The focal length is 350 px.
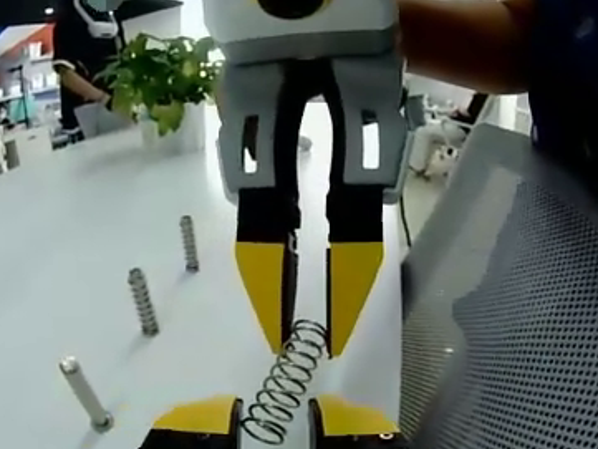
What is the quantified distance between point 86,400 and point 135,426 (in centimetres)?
3.8

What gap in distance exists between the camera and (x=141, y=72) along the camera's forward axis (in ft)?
2.345

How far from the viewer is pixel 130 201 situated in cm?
55.7

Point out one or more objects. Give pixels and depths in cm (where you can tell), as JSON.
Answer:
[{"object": "bare pin", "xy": [85, 391], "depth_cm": 15.9}, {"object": "spring", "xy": [285, 385]}]

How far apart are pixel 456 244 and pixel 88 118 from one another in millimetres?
1518

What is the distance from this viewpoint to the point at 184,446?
0.072 metres

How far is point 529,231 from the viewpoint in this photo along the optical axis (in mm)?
206

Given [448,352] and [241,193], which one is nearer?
[241,193]

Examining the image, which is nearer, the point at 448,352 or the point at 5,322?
the point at 448,352

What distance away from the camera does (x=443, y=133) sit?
131.53 inches

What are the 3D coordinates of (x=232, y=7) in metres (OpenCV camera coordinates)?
(-0.023, -0.079, 0.109)

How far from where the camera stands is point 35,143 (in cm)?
236.3

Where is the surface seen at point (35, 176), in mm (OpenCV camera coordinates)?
(-749, -144, 790)

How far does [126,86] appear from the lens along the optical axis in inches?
29.05

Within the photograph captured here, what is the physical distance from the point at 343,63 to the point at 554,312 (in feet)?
0.544

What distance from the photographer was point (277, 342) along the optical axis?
134 mm

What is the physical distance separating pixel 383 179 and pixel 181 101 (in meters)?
0.759

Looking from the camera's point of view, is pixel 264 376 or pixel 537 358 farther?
pixel 264 376
